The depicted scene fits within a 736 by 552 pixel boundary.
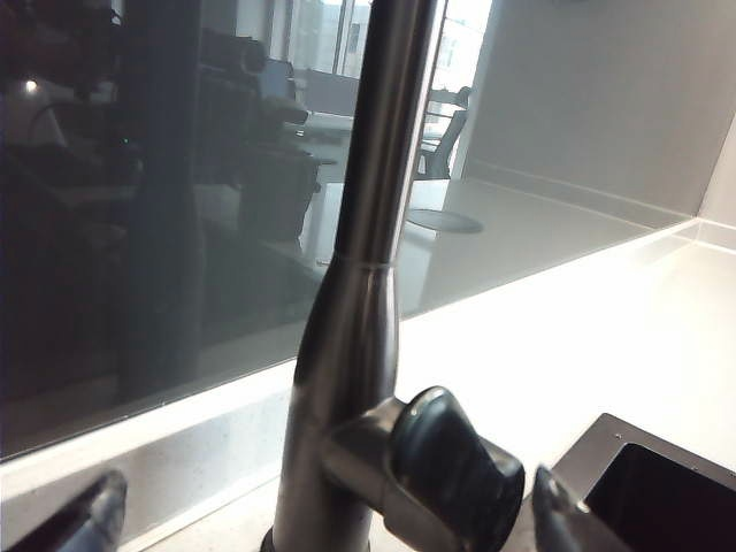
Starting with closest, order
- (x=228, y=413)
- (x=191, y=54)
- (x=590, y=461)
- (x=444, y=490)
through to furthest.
(x=444, y=490) < (x=191, y=54) < (x=228, y=413) < (x=590, y=461)

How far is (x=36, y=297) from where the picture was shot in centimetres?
18.4

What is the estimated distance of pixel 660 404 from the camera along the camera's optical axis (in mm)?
438

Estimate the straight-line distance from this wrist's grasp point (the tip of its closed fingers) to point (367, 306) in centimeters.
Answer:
9.6

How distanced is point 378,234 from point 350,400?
62mm

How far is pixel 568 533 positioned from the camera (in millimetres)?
80

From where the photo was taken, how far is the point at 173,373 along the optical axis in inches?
9.38

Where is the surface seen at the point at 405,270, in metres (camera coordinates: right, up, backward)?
(0.020, 0.005, -0.382)

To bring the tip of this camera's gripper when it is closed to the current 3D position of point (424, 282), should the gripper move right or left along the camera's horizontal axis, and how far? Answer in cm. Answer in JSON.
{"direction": "right", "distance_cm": 4.6}

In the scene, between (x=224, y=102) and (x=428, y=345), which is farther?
(x=428, y=345)

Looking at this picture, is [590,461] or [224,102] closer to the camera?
[224,102]

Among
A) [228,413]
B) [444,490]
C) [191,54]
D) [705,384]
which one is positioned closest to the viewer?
[444,490]

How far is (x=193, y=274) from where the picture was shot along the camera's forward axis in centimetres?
23.0

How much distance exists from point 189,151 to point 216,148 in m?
0.01

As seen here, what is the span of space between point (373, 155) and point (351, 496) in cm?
12.9

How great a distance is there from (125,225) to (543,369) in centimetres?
37.2

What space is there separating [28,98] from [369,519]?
0.647 feet

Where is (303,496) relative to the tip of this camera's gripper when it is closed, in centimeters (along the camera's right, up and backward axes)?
(-2.0, -4.9, -11.3)

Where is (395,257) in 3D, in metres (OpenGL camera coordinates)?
(0.006, 0.007, -0.188)

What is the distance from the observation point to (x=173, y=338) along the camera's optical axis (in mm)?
232

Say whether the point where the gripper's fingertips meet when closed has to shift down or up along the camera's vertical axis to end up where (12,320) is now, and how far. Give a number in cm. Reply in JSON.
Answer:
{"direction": "up", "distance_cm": 2.3}

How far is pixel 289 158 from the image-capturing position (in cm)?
24.9

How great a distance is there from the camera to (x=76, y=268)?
192 millimetres

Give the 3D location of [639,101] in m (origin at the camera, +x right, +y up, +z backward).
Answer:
(0.315, 0.211, -0.630)

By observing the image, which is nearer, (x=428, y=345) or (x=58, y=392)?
(x=58, y=392)

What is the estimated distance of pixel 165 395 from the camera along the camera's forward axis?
0.24 meters

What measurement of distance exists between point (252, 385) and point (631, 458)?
0.884ft
